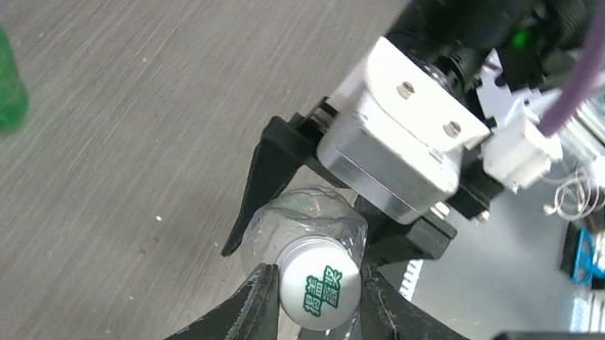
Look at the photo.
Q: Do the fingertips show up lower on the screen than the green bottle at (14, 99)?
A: Yes.
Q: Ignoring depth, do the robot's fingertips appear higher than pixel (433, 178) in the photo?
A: No.
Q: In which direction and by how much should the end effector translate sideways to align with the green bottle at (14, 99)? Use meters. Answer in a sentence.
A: Measured left/right from the fingertips, the green bottle at (14, 99) sits 0.244 m to the left.
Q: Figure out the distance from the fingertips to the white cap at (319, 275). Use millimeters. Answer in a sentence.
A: Right now, the white cap at (319, 275) is 6 mm from the gripper tips.
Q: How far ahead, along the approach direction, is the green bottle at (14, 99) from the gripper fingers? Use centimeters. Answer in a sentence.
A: The forward distance from the fingertips along the tool axis to the green bottle at (14, 99) is 19.7 cm.
